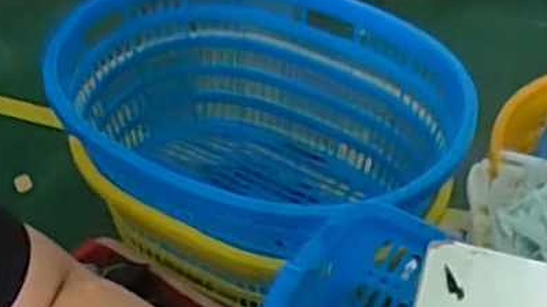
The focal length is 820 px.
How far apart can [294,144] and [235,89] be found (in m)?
0.151

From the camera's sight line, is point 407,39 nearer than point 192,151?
Yes

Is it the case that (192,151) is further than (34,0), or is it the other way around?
(34,0)

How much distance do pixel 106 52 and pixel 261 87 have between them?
0.943 feet

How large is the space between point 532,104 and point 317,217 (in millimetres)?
551

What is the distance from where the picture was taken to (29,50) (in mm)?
2163

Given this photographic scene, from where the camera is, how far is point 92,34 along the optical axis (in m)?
1.437

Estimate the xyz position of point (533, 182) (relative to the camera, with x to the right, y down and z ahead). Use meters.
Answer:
(0.263, 0.030, 0.822)

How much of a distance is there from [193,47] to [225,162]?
0.219m

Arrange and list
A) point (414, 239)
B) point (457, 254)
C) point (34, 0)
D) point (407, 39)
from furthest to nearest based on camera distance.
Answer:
point (34, 0) > point (407, 39) > point (414, 239) > point (457, 254)

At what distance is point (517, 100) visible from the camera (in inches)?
53.69

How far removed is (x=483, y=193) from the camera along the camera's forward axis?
30.68 inches

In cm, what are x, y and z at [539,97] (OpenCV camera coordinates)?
(43.7, -9.1, 134.3)

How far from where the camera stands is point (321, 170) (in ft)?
4.992

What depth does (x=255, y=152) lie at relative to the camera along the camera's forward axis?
1543 millimetres

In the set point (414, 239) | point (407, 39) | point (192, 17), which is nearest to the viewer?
point (414, 239)

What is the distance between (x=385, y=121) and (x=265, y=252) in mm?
411

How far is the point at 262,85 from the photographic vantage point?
1.518m

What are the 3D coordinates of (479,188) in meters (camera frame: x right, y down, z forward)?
(0.196, 0.033, 0.777)

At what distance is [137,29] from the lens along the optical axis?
1488 millimetres

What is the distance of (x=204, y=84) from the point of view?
153.9cm

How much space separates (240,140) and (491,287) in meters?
1.043
